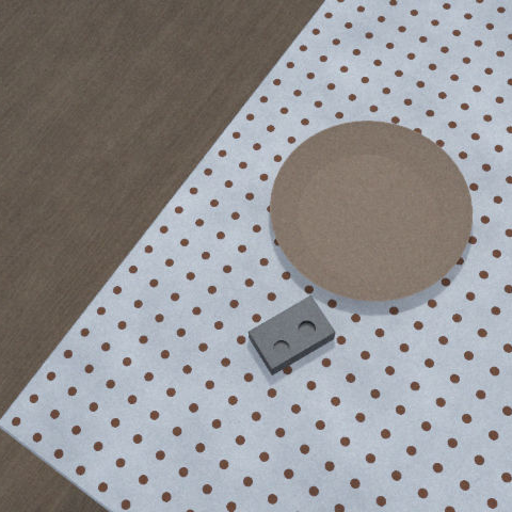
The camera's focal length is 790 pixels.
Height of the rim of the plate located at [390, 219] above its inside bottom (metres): 0.021
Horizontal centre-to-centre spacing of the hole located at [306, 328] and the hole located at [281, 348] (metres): 0.031
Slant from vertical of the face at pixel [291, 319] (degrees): 90
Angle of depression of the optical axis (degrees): 68
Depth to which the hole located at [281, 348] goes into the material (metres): 0.005
